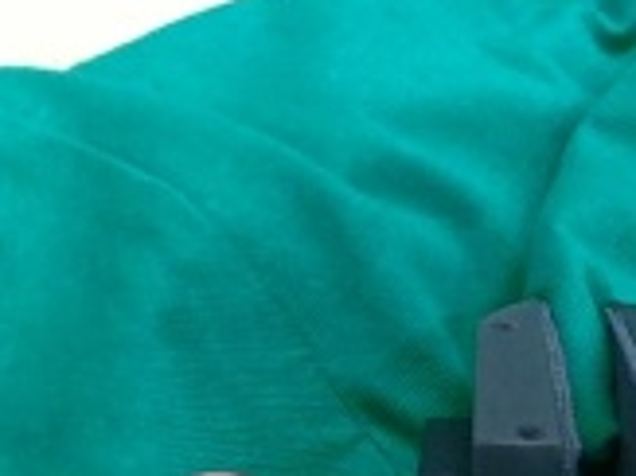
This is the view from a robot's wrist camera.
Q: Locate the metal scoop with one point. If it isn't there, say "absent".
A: absent
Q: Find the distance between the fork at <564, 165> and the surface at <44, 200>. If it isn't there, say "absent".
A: absent
Q: distance between the green fabric at <72, 247> and the surface at <239, 278>? If it isn't there, say "absent".
A: 1.9 cm.
